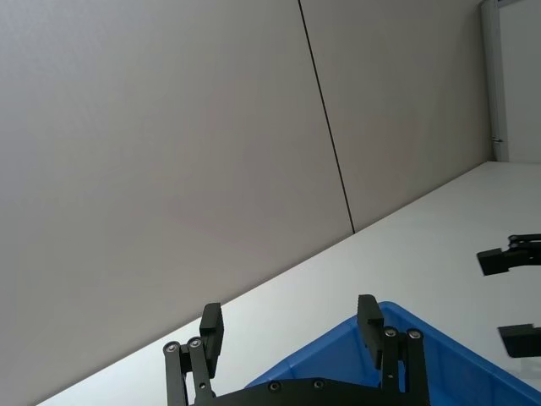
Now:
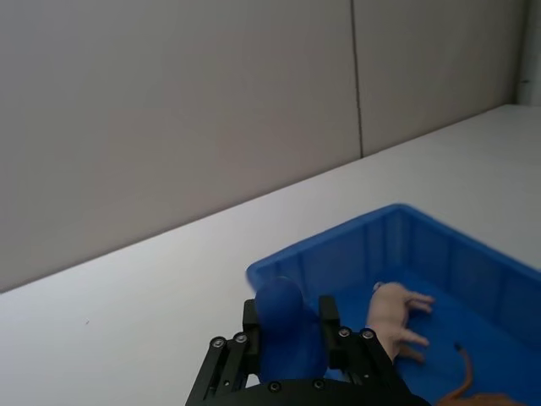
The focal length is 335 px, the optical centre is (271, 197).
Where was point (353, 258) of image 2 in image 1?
[348, 363]
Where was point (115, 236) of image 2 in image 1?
[118, 346]
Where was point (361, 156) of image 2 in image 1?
[353, 230]
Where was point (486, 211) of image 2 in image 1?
[477, 287]
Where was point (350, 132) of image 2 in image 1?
[339, 211]
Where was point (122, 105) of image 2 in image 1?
[119, 222]
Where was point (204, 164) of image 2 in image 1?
[201, 263]
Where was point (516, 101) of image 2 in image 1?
[496, 158]
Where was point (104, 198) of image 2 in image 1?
[106, 310]
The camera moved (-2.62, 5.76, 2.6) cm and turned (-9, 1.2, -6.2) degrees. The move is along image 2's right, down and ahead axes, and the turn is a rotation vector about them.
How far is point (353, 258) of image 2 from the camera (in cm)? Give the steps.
Same point in image 1: (348, 363)
Lens distortion: small
With the camera's turn undone = (348, 363) rotated by (9, -1.2, 6.2) degrees = (322, 308)
Shift in y = 308 − 258 = 50 px
Pixels from centre = 308 − 197 = 111 px
Depth = (focal length × move down − pixels from centre × move ahead) / shift = (335 × 5.76 − 111 × 2.6) / 50 = (1929.6 − 288.6) / 50 = 1641 / 50 = 32.8 cm
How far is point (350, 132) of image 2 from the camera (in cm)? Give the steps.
Same point in image 1: (339, 211)
Lens distortion: small
With the camera's turn undone = (339, 211) rotated by (9, -1.2, 6.2) degrees = (333, 165)
Shift in y = 165 − 132 = 33 px
Pixels from centre = 165 − 197 = -32 px
Depth = (focal length × move down − pixels from centre × move ahead) / shift = (335 × 5.76 − (-32) × 2.6) / 33 = (1929.6 − (-83.2)) / 33 = 2012.8 / 33 = 61.0 cm
